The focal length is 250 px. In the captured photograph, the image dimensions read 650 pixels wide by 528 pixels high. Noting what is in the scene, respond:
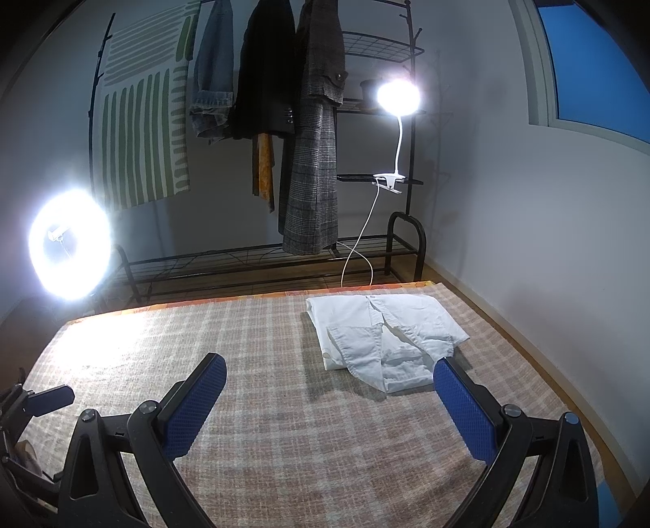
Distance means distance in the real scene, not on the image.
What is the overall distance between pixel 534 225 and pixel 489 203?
28.6 centimetres

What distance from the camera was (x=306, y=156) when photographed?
0.64 metres

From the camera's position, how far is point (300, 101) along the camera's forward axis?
22.31 inches

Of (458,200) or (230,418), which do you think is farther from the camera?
(458,200)

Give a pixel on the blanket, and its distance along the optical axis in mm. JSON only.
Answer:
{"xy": [244, 386], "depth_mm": 331}

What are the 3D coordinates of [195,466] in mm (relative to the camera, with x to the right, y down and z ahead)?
(-152, 218, 207)

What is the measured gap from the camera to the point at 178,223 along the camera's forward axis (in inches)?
46.72

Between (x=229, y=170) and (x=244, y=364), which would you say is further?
(x=229, y=170)

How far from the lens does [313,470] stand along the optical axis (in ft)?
0.74

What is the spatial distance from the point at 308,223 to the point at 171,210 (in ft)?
2.95

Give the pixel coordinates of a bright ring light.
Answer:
[69,244]

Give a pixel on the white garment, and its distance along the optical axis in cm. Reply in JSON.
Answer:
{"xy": [382, 337], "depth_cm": 40.6}

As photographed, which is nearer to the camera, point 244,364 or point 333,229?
point 244,364

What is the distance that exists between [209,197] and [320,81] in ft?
2.97

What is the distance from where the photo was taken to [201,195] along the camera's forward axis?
1.17 meters

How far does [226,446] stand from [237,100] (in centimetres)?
78.9

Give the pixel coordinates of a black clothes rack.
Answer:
(284, 260)

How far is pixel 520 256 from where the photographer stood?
883mm

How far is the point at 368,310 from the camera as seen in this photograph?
18.27 inches

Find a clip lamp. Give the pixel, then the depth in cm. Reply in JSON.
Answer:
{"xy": [396, 98], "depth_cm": 61.9}

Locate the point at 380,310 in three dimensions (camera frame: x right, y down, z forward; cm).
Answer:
(10.2, 5.7, 46.1)

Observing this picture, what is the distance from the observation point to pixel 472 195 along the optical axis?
1.12m
